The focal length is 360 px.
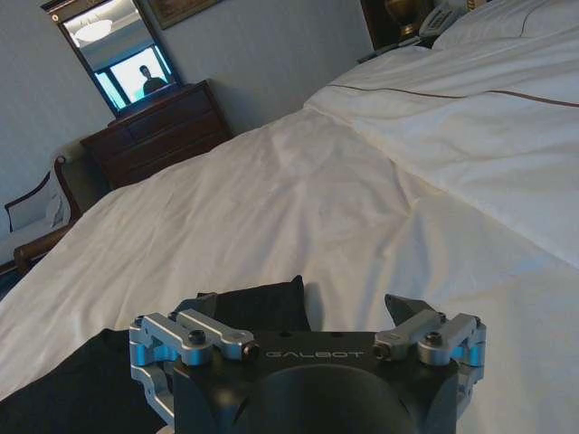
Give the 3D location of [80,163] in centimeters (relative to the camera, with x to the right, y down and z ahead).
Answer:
(-174.8, -48.2, 299.0)

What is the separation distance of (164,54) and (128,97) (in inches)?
20.06

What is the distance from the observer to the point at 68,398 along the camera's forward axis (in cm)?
47.8

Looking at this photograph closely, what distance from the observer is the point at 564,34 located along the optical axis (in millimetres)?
600

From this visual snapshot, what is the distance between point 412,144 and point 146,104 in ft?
10.087

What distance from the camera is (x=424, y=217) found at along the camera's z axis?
19.77 inches

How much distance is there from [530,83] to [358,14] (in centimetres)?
329.8

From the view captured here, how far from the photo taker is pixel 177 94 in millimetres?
2879

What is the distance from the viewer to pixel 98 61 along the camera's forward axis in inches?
122.05

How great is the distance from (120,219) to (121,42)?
8.425ft

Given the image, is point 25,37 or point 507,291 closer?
point 507,291

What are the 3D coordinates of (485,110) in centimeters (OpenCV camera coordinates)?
(30.6, -16.7, 53.8)

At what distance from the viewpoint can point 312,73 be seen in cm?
343.4

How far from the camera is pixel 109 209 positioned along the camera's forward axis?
1411mm

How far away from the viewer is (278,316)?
463 millimetres

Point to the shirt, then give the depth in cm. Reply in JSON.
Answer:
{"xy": [109, 380], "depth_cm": 48.0}

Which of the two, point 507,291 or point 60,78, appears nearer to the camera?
point 507,291

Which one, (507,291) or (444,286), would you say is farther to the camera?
(444,286)
